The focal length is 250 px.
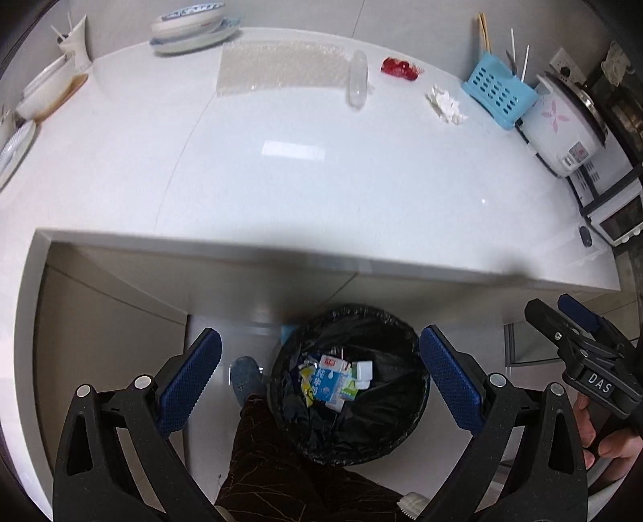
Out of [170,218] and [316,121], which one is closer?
[170,218]

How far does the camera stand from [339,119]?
25.6 cm

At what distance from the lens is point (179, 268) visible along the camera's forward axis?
0.30m

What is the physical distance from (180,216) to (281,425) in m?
0.32

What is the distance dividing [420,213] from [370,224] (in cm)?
6.1

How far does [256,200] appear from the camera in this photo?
0.20m

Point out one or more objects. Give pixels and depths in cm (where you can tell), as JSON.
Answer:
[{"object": "crumpled white tissue", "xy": [446, 105], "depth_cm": 29.9}, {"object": "blue utensil basket", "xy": [498, 96], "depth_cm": 34.2}, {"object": "blue milk carton", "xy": [328, 383], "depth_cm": 53.9}, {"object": "white counter", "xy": [321, 180], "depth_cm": 21.8}, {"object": "clear plastic bottle", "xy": [357, 78]}, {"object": "white rice cooker", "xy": [563, 120]}]

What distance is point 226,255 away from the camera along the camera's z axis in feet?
0.67

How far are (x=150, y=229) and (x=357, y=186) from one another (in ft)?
0.63

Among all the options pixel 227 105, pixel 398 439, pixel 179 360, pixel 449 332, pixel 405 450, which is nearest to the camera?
pixel 179 360

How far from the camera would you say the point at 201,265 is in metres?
0.28

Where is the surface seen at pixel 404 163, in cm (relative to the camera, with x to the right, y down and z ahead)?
(9.5, -11.3, 24.9)

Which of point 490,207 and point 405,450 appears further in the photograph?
point 405,450

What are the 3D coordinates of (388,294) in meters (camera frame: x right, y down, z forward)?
(0.110, 0.048, 0.383)

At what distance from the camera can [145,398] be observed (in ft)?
0.17

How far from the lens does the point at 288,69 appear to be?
0.28 meters

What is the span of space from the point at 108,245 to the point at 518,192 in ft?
1.86

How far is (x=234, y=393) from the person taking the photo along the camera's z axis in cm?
84.9
